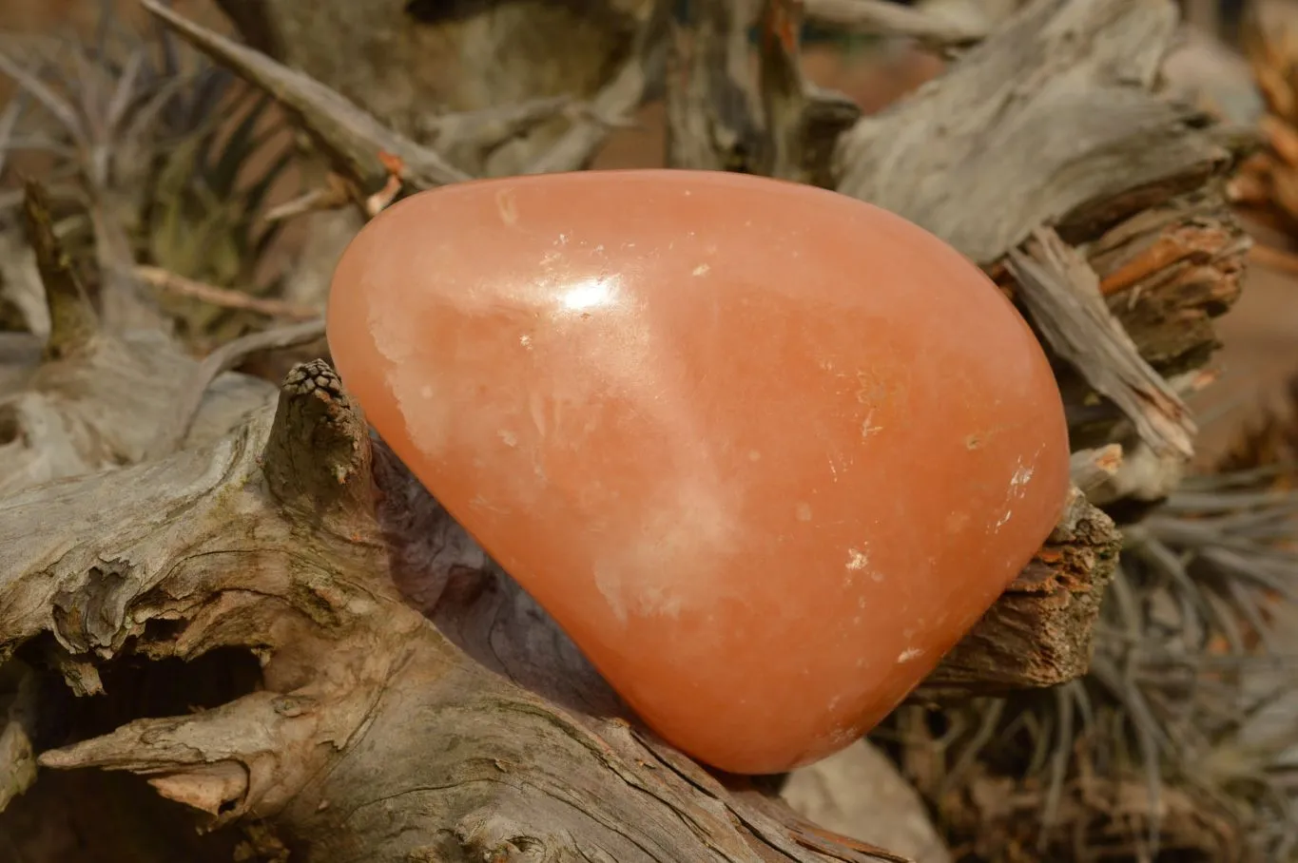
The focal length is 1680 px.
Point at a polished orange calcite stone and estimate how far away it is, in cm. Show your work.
Location: (713, 435)
Edges: (344, 253), (1009, 581)
Apparent size = sqrt((1009 - 344)^2 + (581 - 253)^2) = 741 px
True size: about 10.0 cm
Depth = focal length * true size / apparent size = 1680 * 10.0 / 741 = 22.7 cm
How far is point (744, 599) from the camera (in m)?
0.224
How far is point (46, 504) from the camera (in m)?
0.243
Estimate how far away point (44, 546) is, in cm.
23.4
